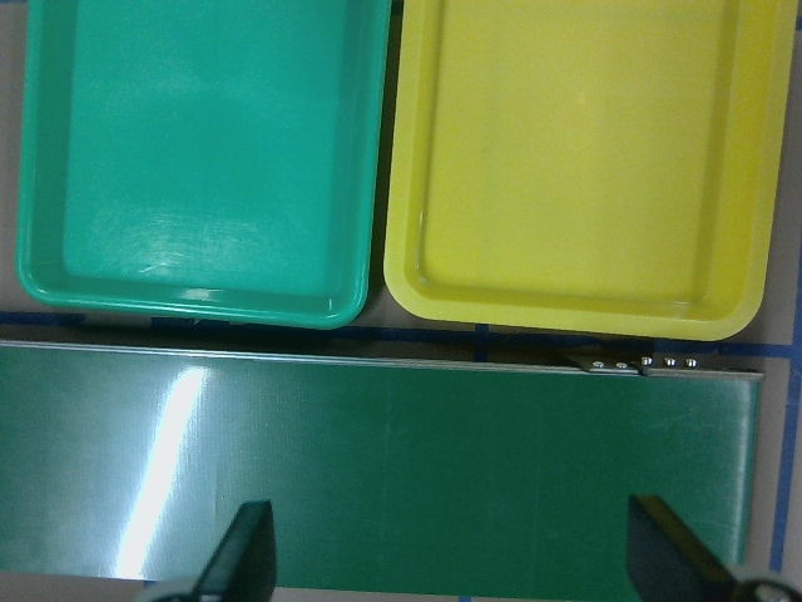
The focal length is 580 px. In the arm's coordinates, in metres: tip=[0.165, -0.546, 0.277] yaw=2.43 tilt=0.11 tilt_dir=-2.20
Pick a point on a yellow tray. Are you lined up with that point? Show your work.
Yellow tray: at (585, 147)
Spot straight below the gripper: (427, 392)
Offset right in the picture ≈ 0.119 m
Offset up in the picture ≈ 0.168 m
Picture right, in the arm's axes = (cos(yaw), sin(yaw)) = (cos(2.43), sin(2.43)) = (-0.757, 0.653)
Picture up, in the arm's axes = (-sin(yaw), cos(yaw)) = (-0.653, -0.757)
Move = offset right × picture right + offset up × picture up = 0.119 × (-0.757, 0.653) + 0.168 × (-0.653, -0.757) = (-0.200, -0.049) m
Target = tip + move = (0.165, -0.546) + (-0.200, -0.049) = (-0.035, -0.595) m
Distance to move = √((-0.200)² + (-0.049)²) = 0.206 m
Lined up (within 0.02 m)? 0.206 ≥ 0.02, so no
